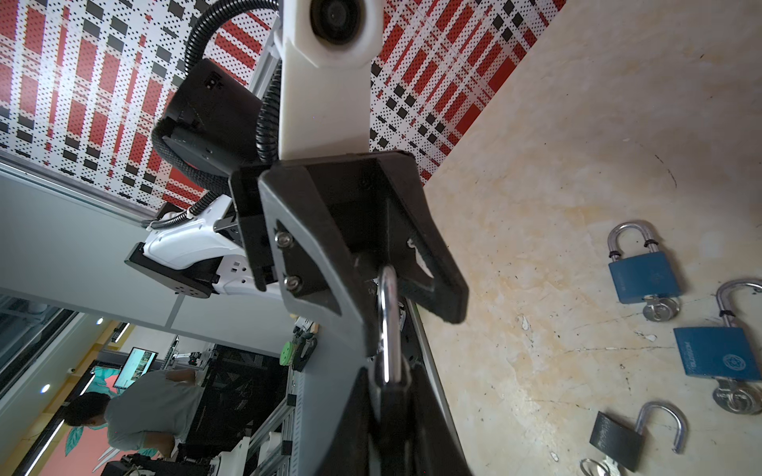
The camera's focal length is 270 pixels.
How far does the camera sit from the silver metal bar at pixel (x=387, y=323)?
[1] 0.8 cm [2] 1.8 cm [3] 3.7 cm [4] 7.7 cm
4
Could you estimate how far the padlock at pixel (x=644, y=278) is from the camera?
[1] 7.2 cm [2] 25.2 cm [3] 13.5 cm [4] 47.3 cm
2
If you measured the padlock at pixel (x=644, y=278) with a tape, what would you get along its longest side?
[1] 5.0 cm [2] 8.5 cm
2
